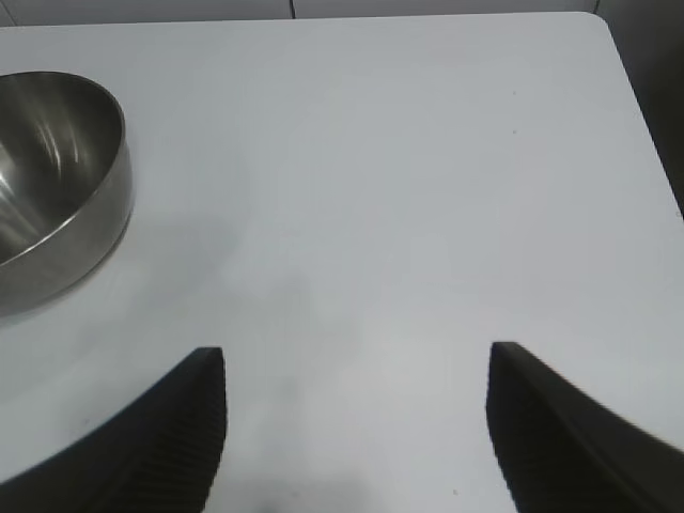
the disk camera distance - No disk visible.
estimated depth of the container - 46 cm.
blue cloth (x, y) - Blue cloth not visible.
